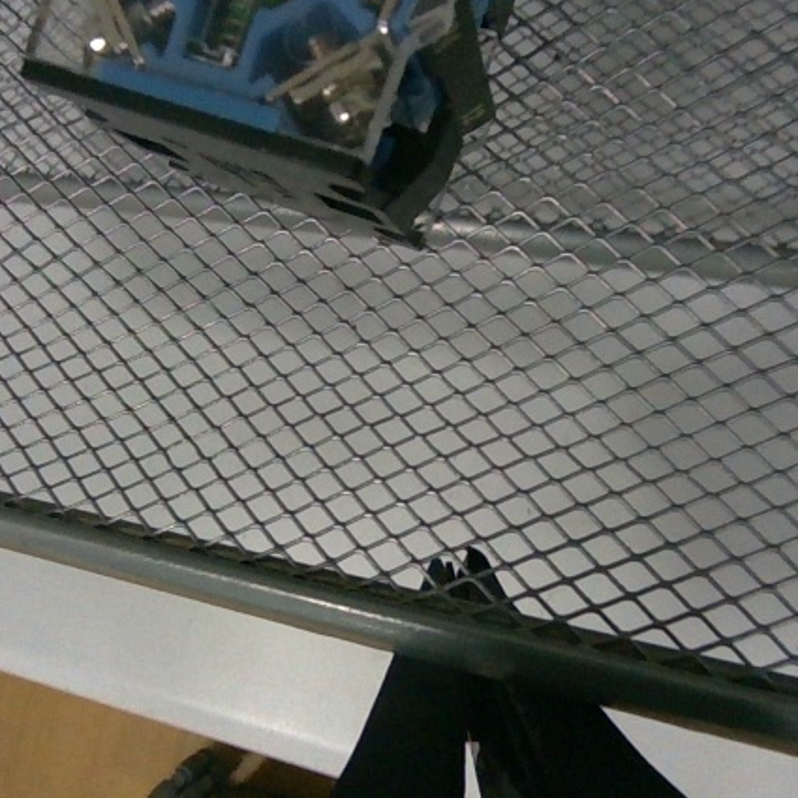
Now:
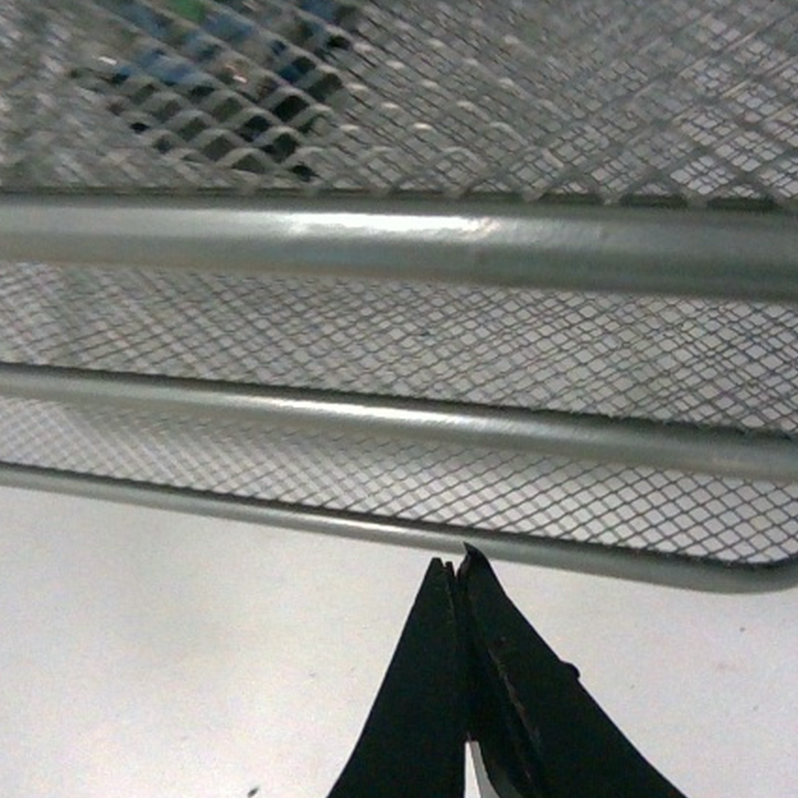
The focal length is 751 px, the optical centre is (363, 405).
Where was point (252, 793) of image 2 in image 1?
hidden
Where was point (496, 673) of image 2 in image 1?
on the gripper
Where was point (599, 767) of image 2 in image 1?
on the gripper
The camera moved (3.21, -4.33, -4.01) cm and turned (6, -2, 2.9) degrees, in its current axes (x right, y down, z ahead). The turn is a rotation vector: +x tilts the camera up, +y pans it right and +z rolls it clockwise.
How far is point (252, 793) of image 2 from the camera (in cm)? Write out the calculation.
In image 1: hidden, so can't triangulate
Depth by eye: about 21.2 cm
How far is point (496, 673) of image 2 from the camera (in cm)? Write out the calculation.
In image 1: it moves with the camera, so can't triangulate
Depth by eye: about 7.7 cm
